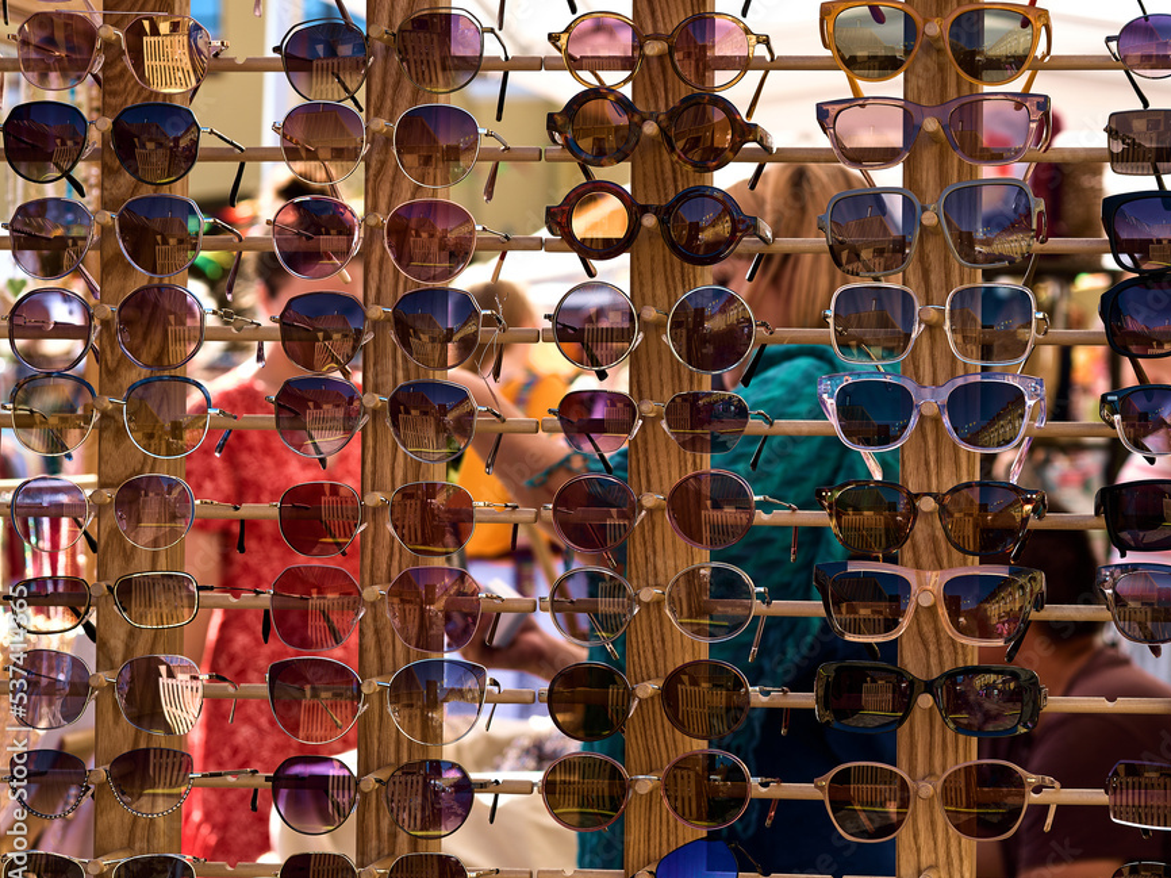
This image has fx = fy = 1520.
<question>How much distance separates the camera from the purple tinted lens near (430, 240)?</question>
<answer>36.4 inches</answer>
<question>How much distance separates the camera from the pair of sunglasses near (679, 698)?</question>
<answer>36.3 inches</answer>
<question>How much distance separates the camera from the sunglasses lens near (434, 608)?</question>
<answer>36.7 inches</answer>
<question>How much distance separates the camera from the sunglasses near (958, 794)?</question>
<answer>36.1 inches</answer>
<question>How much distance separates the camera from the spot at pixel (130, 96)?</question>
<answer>38.1 inches</answer>
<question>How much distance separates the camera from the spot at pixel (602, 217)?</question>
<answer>36.3 inches</answer>
